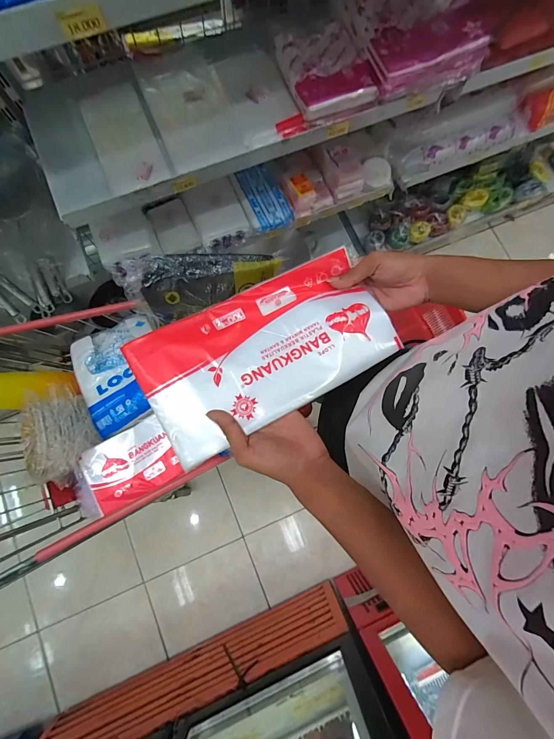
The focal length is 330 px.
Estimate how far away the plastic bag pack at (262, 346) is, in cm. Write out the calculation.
Endpoints: (152, 410), (370, 294)
Physical span ≈ 29.4 cm
Span in pixels = √((370 - 152)² + (410 - 294)²) = 247 px
Distance from the camera = focal length · physical span / span in pixels = 330 · 29.4 / 247 = 39.3 cm
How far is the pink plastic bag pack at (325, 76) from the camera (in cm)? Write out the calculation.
Endpoints: (288, 31), (317, 119)
Physical span ≈ 18.9 cm
Span in pixels = √((317 - 288)² + (119 - 31)²) = 93 px
Distance from the camera = focal length · physical span / span in pixels = 330 · 18.9 / 93 = 67.1 cm
